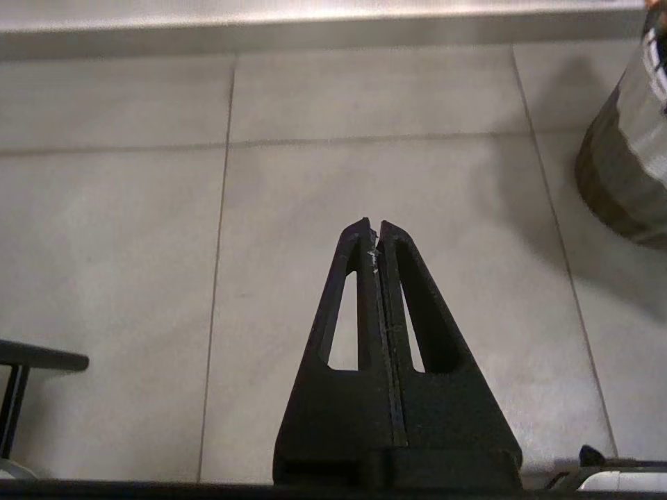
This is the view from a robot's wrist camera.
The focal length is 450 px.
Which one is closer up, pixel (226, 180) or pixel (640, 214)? pixel (640, 214)
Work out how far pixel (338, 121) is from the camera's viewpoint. 86.9 centimeters
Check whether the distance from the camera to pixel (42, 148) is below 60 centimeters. nope
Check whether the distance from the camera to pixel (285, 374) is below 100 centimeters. yep
